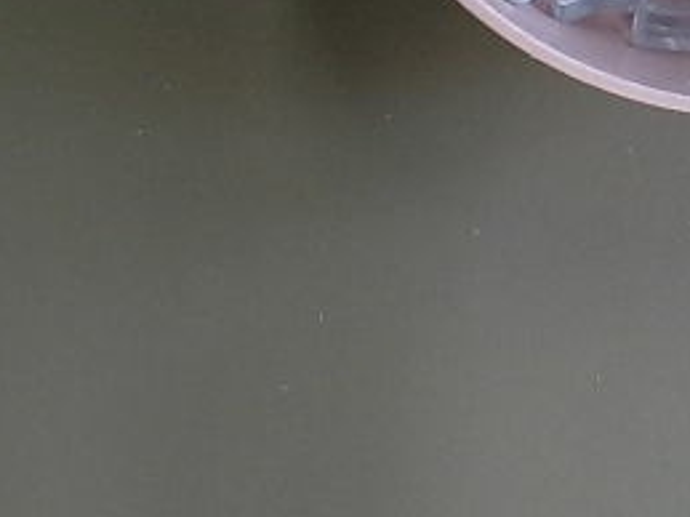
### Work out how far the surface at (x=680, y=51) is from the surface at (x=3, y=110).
approximately 203 mm

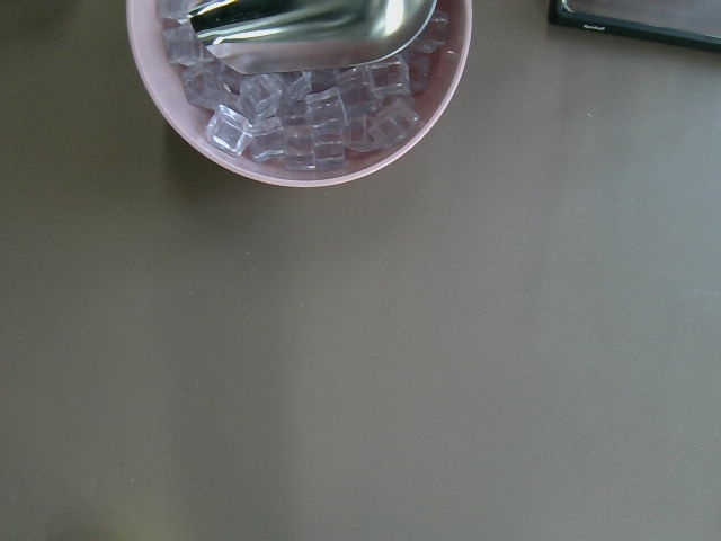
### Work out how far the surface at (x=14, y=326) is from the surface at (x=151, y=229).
approximately 129 mm

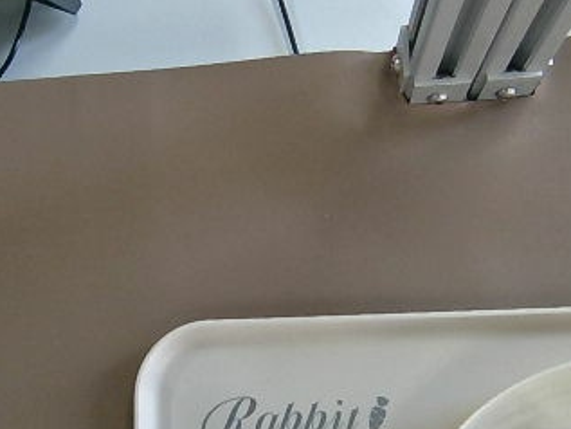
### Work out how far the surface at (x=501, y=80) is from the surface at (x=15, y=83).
approximately 245 mm

